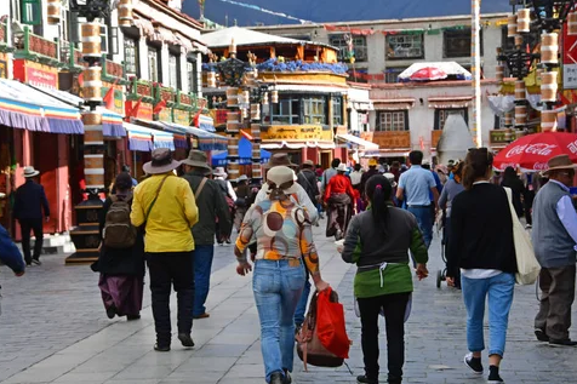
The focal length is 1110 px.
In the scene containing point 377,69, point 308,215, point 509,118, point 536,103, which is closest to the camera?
point 308,215

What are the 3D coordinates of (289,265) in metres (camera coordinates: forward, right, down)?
(7.57, 0.00, 0.51)

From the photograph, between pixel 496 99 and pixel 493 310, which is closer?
pixel 493 310

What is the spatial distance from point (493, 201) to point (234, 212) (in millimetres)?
16871

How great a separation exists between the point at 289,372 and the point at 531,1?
17646mm

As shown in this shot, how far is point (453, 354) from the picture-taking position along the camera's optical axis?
923cm

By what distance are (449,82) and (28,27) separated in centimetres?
4761

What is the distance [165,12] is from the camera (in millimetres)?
39371

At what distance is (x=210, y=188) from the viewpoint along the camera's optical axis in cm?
1133

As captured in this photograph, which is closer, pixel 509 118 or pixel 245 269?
pixel 245 269

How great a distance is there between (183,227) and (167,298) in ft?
2.10

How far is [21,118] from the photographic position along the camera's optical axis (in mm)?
19204

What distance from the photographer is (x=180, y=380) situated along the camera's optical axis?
809cm

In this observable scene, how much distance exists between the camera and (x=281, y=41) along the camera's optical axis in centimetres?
5899

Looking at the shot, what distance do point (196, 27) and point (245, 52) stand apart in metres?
15.7

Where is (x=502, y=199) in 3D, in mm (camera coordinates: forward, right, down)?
(8258, 1592, 54)

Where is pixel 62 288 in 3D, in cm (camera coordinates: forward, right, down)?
(1523, -312, 134)

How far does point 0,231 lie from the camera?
26.2 ft

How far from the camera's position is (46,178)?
26.5 metres

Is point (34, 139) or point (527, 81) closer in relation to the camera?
point (34, 139)

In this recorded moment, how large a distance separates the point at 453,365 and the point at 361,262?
1384mm

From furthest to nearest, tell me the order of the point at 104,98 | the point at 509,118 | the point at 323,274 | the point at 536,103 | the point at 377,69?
the point at 377,69 → the point at 509,118 → the point at 536,103 → the point at 104,98 → the point at 323,274

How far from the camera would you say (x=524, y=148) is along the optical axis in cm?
1924
